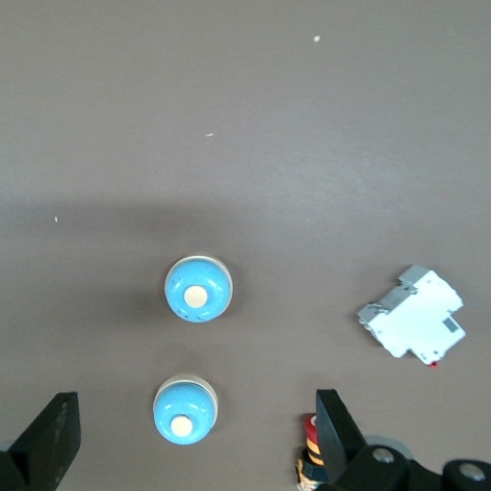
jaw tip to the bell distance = 8.8 inches
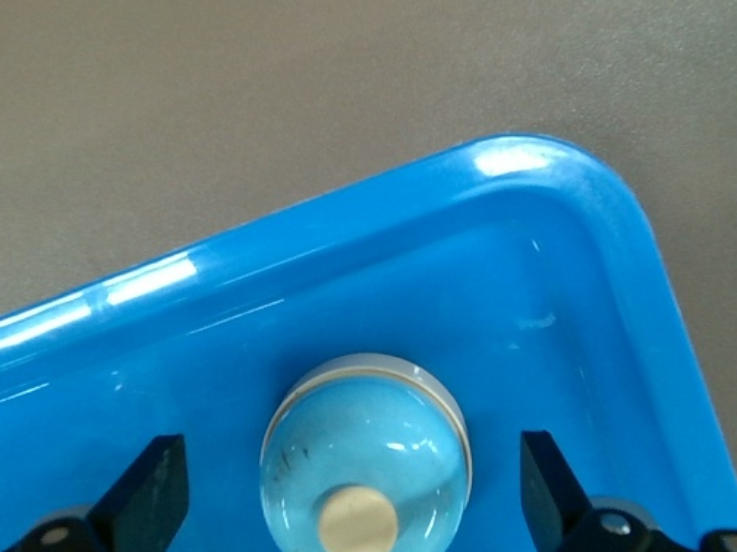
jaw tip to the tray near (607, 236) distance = 3.6 inches
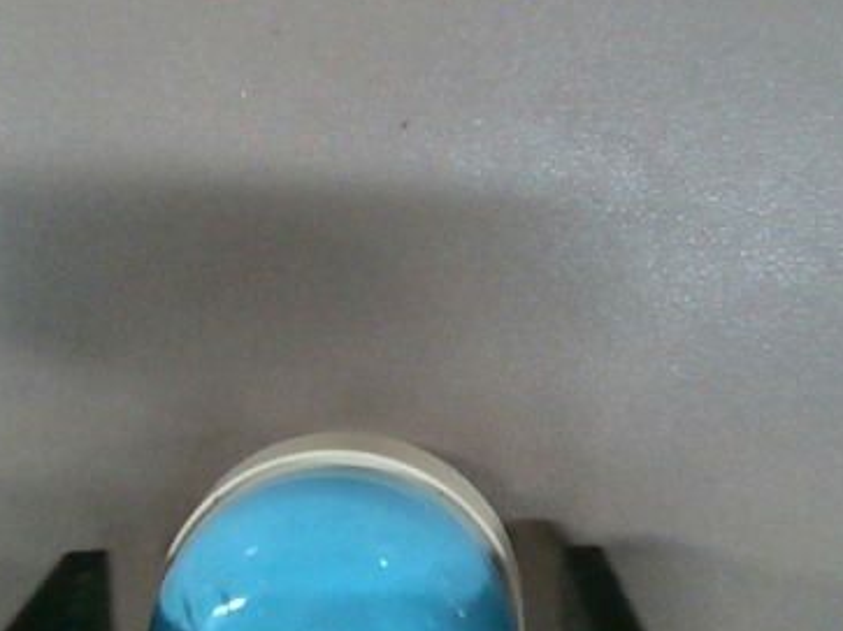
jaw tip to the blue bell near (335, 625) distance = 1.6 inches
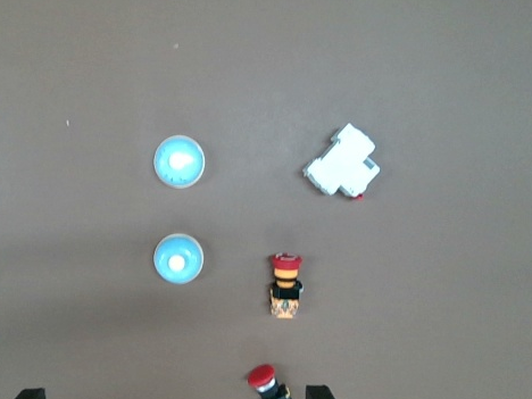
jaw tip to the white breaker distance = 16.6 inches
